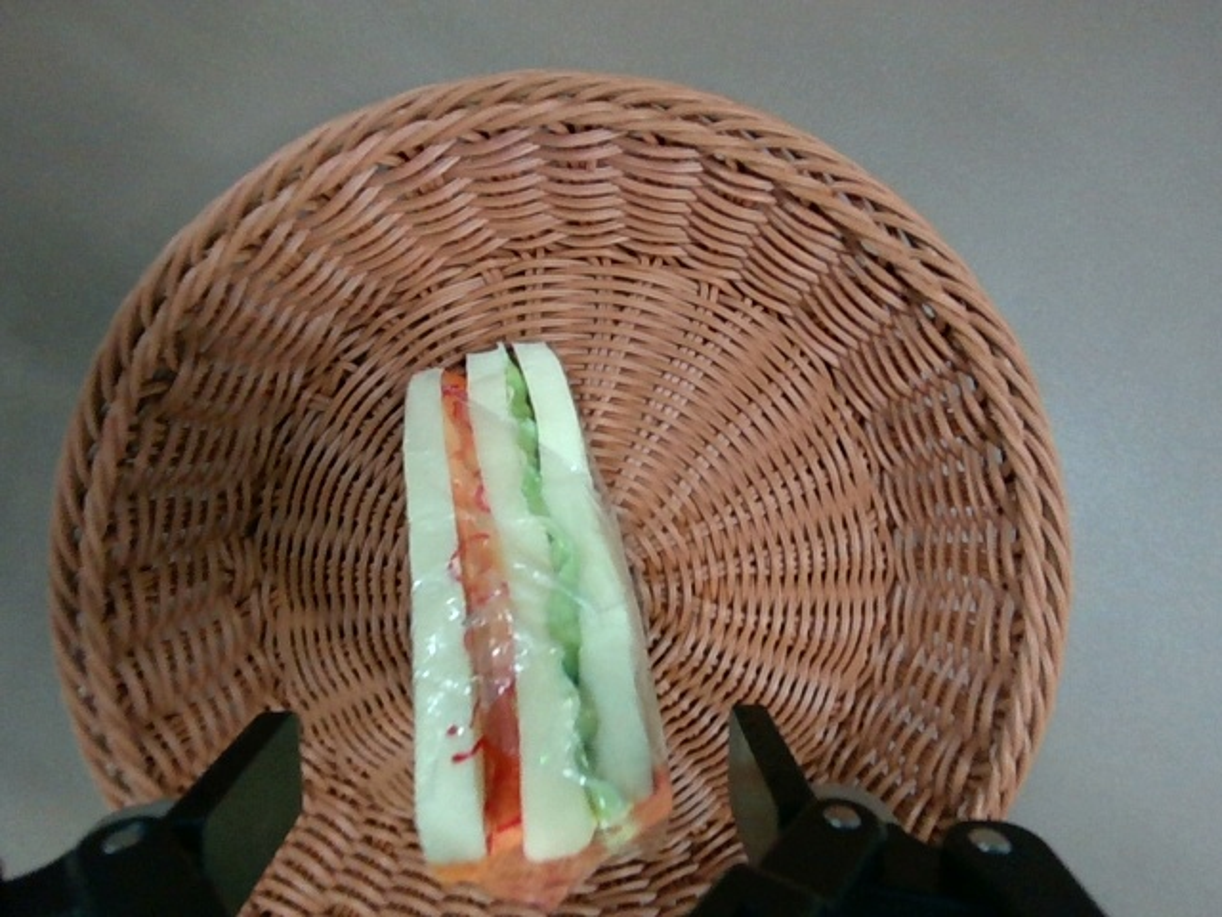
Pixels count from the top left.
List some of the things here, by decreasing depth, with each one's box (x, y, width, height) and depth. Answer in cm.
- brown wicker basket: [52, 73, 1017, 842]; 24.7 cm
- wrapped sandwich: [403, 344, 267, 563]; 14.9 cm

